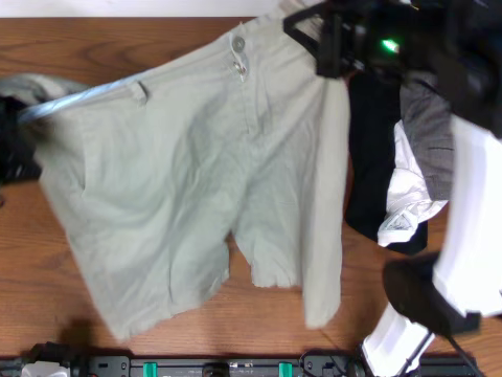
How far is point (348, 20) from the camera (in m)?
0.438
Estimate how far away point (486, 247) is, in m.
0.389
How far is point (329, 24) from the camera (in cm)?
43.5
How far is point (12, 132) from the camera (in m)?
0.392
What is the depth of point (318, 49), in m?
0.497
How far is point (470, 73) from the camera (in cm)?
32.7
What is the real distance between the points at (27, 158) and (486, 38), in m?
0.359
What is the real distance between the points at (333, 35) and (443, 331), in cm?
28.9
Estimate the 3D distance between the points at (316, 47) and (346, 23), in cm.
6.4
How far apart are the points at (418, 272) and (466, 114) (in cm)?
19.2
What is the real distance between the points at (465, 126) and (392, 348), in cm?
34.9
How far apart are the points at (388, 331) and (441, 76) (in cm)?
36.9
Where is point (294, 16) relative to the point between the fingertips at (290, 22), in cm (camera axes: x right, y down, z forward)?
0.1, -0.1, -1.6
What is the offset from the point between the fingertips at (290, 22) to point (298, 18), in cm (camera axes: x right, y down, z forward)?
0.5, 0.3, -2.1
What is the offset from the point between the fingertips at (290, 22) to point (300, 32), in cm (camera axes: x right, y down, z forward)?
0.8, 1.7, -1.5
